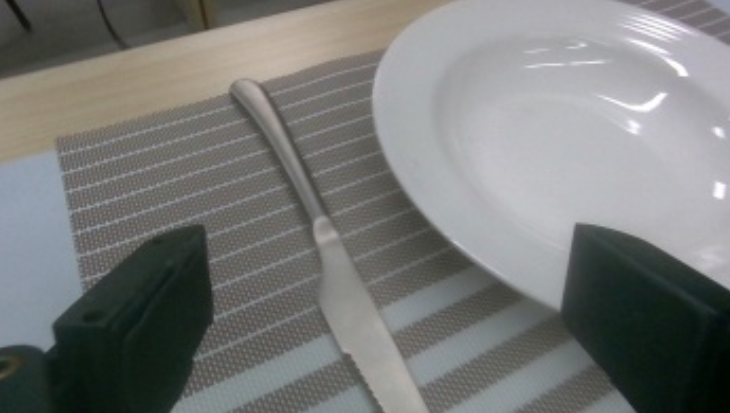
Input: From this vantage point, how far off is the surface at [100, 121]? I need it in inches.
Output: About 10.3 in.
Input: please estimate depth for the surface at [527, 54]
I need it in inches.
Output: About 10.3 in.
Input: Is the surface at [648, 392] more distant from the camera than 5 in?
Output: No.
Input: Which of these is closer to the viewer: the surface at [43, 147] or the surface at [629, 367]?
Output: The surface at [629, 367].
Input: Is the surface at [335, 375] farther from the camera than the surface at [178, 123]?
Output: No.
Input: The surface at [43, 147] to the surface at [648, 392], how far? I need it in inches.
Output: About 11.4 in.
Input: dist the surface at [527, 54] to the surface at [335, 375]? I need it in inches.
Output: About 8.0 in.
